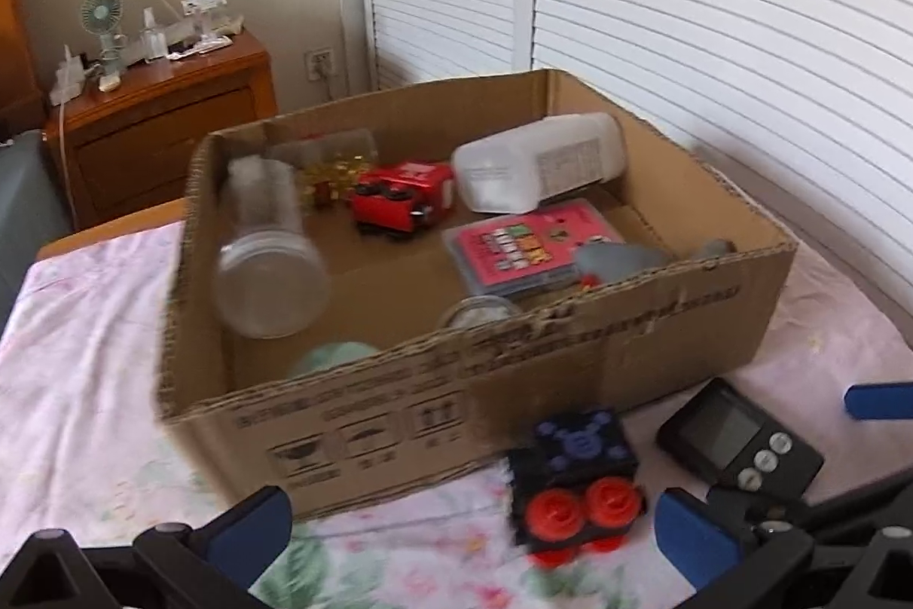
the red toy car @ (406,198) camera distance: 0.30 m
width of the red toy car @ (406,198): 0.06 m
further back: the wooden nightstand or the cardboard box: the wooden nightstand
